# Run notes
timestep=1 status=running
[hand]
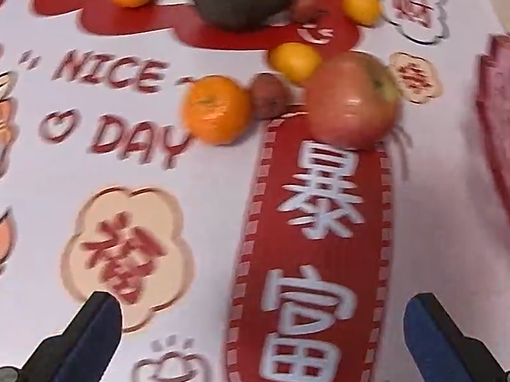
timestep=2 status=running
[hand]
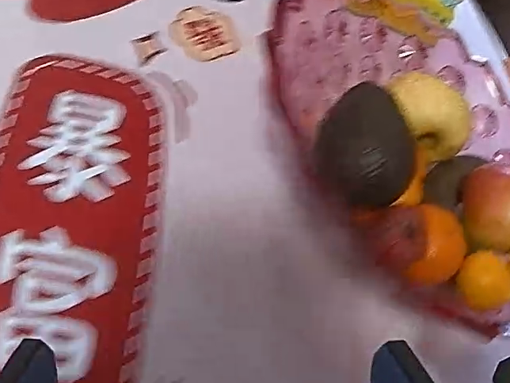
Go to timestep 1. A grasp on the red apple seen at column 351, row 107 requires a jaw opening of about 6.6 centimetres.
